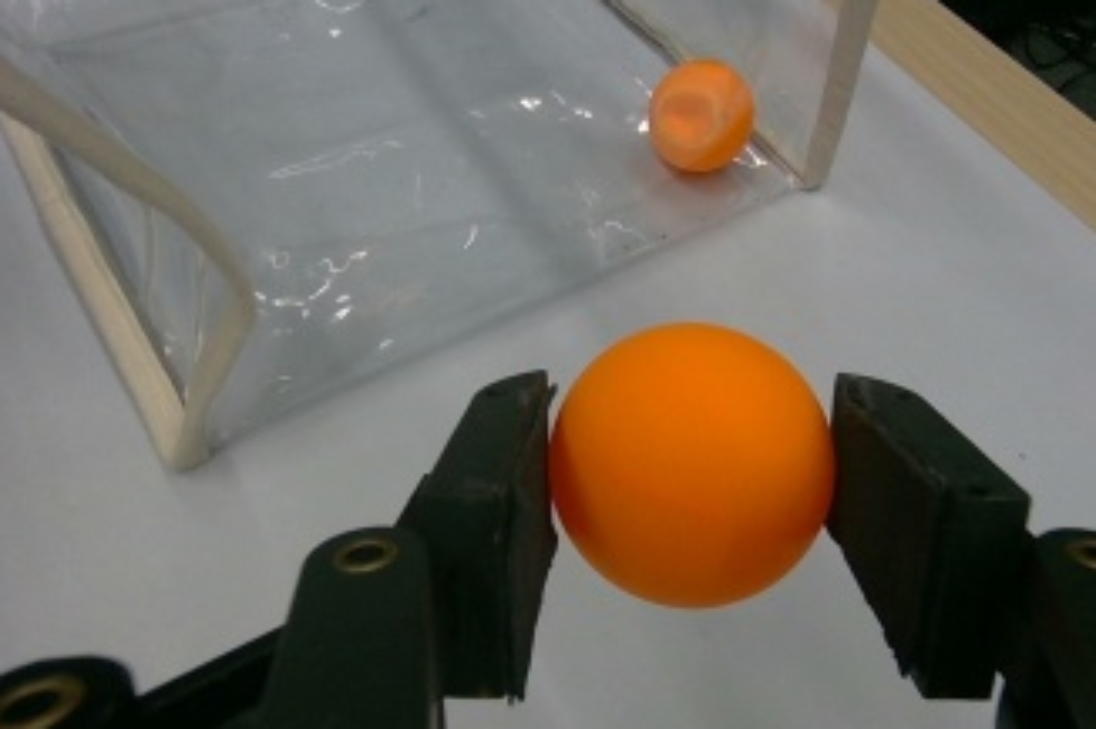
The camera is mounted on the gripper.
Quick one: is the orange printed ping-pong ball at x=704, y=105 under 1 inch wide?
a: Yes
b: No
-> b
